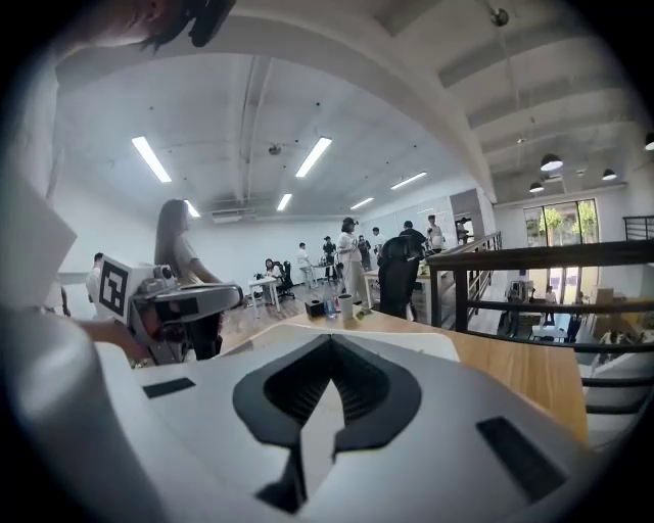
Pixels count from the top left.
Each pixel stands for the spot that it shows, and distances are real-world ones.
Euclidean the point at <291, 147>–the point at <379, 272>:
3.47 m
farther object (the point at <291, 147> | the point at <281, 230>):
The point at <281, 230>
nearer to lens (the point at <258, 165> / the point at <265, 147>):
The point at <265, 147>
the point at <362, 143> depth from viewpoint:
3.20 m
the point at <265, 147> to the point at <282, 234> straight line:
3.01 m
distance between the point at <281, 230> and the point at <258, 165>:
2.41 m
